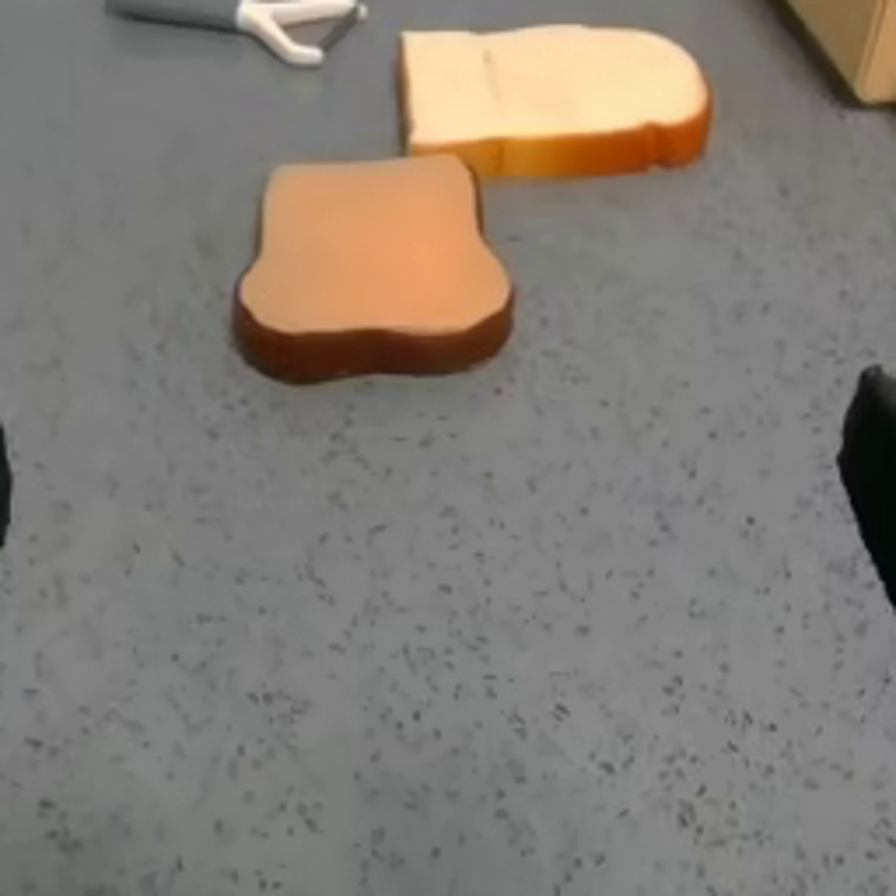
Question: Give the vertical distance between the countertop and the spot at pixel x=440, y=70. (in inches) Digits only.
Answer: 0.7

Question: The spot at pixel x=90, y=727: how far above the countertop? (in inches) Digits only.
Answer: 0.0

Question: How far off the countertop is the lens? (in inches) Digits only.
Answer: 10.2

